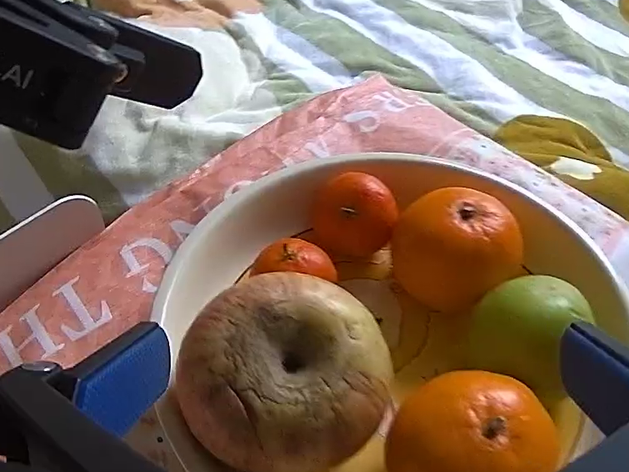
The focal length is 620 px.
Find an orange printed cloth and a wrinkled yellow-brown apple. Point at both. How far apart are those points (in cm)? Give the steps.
Orange printed cloth: at (77, 311), depth: about 25.0 cm
Wrinkled yellow-brown apple: at (283, 374), depth: about 18.3 cm
Gap across the image: about 10.1 cm
Depth gap = 25.0 - 18.3 = 6.7 cm
Straight-line distance = sqrt(gap across the image^2 + depth gap^2) = sqrt(10.1^2 + 6.7^2) = 12.1 cm
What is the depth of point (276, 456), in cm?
17.3
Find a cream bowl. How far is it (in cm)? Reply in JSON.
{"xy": [219, 211], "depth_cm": 26.6}
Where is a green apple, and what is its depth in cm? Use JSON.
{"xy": [525, 329], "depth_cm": 22.0}
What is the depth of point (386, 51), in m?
0.800
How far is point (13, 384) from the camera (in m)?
0.079
